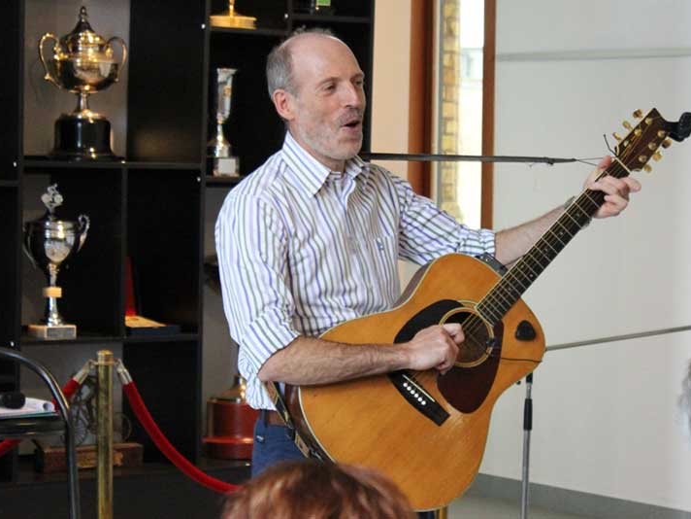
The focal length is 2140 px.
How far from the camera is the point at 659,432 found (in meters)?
8.17

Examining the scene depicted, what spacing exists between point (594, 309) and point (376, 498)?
22.4 feet

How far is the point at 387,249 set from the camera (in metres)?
4.60

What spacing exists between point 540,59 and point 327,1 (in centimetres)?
151

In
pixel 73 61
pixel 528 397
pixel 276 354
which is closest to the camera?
pixel 276 354

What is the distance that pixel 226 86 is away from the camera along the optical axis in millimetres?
7266

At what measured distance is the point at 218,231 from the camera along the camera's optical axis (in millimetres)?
4397

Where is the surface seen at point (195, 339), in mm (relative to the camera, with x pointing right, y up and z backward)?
(-489, -261, -6969)

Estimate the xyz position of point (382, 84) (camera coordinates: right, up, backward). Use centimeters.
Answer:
(15, 69, -844)

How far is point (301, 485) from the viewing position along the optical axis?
170cm

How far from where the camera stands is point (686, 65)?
8.03 m

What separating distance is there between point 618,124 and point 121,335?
245cm

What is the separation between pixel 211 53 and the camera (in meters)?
7.56

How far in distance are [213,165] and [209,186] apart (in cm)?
12

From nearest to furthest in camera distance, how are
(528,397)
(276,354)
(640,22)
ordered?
1. (276,354)
2. (528,397)
3. (640,22)

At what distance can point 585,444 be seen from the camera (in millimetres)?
8516

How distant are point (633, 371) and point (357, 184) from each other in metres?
3.88

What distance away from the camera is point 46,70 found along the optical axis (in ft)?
23.0

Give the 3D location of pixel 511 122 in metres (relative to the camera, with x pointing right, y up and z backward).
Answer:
(0.69, 0.57, -8.85)

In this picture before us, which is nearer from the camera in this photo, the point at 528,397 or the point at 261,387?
the point at 261,387

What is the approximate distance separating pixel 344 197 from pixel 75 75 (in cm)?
254

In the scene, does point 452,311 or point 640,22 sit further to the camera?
point 640,22

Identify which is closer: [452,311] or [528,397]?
[452,311]
